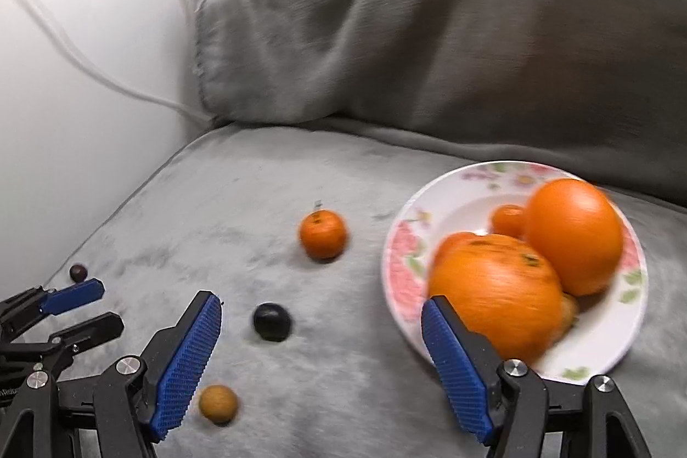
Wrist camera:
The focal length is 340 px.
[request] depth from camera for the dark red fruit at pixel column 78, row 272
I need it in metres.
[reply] 0.309 metres
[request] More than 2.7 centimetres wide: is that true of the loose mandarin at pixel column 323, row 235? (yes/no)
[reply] yes
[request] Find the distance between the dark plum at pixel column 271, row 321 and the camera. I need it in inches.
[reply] 8.1 inches
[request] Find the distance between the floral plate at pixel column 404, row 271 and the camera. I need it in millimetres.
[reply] 198 millimetres
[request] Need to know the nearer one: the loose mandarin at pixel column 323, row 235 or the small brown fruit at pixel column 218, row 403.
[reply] the small brown fruit
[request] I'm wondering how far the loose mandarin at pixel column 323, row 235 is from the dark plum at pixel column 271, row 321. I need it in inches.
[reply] 2.8 inches
